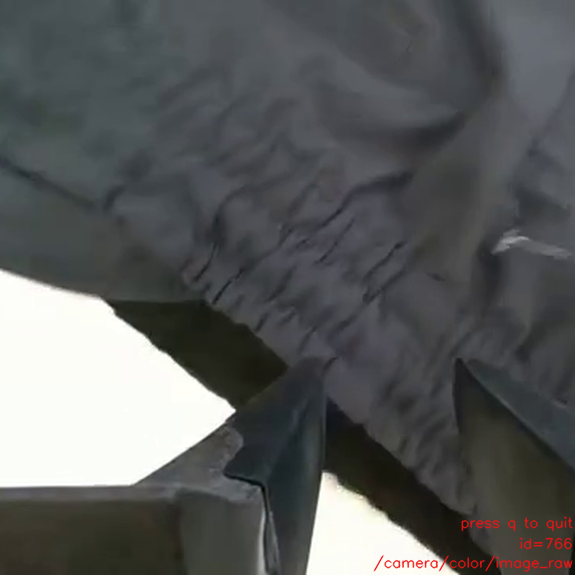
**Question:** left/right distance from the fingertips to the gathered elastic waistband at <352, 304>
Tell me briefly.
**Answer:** About 7 millimeters left.

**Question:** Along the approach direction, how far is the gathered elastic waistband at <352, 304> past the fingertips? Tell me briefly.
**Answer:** About 53 millimeters.

